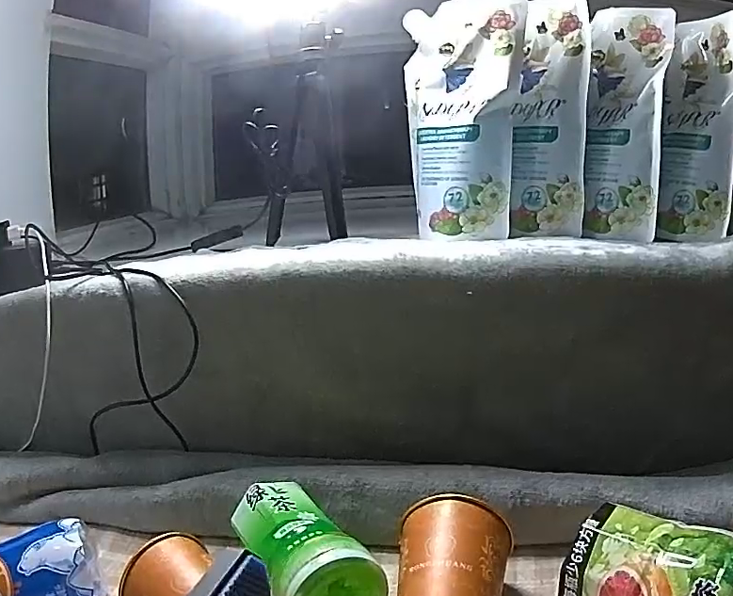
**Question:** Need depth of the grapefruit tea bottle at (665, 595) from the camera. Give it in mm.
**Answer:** I'd say 212 mm.

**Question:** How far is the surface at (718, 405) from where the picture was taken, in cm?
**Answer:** Estimated at 36.1 cm.

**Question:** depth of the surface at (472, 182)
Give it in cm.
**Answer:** Depth: 47.3 cm.

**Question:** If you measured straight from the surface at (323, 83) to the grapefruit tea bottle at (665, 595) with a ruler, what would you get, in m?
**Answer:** Around 0.453 m.

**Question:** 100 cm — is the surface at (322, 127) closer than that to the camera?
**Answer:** Yes

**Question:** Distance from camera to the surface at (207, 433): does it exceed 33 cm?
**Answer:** Yes

